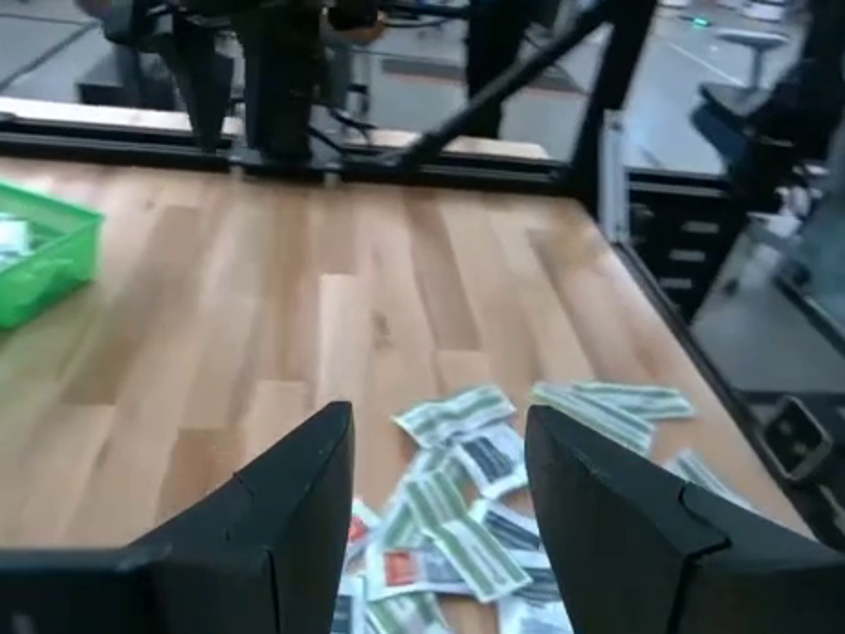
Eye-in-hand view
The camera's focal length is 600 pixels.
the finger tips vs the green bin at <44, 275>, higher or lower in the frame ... lower
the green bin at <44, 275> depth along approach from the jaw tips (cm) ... 33.3
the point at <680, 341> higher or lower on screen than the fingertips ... higher
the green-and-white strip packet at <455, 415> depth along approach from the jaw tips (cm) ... 27.8
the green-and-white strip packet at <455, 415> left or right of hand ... right
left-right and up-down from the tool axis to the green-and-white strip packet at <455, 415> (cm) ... 3.1 to the right, 14.1 down
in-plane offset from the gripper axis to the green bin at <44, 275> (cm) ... 27.5 to the left, 5.4 down
